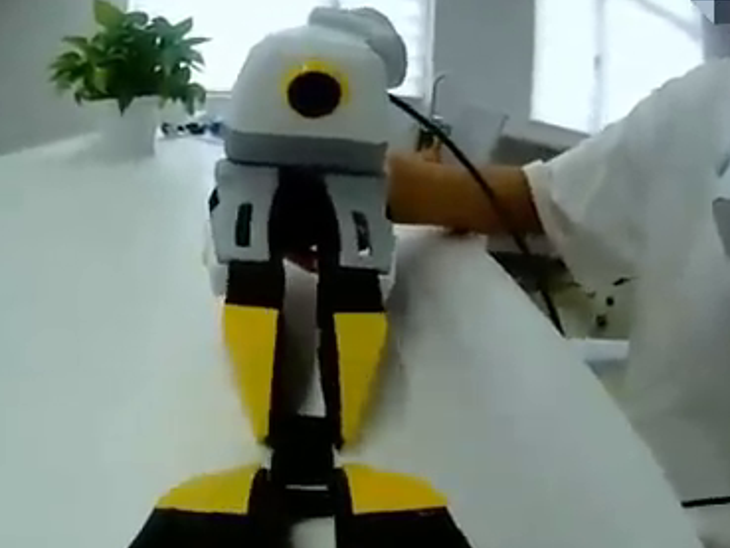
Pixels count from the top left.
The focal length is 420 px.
**Question:** Which lies at the greater depth: the surface at (562,50) or the surface at (48,115)?
**Answer:** the surface at (562,50)

**Question:** Which is closer to the camera if you compare the surface at (46,244) and the surface at (14,99)?
**Answer:** the surface at (46,244)

**Question:** Please verify whether the lens is less than 92 centimetres from the surface at (232,38). Yes or no?
**Answer:** no

**Question:** Which is further off, the surface at (560,426) or the surface at (230,479)?
**Answer:** the surface at (560,426)

**Question:** If I drew a straight line from the surface at (46,244) to the surface at (232,38), how long would it be? Roughly is fine. Write numbers in words.
**Answer:** two hundred twenty-three centimetres

**Question:** Could you work out the distance between the surface at (560,426) and the surface at (48,115)? Roughly is fine. Write numbers in words.
**Answer:** two hundred seventy-five centimetres

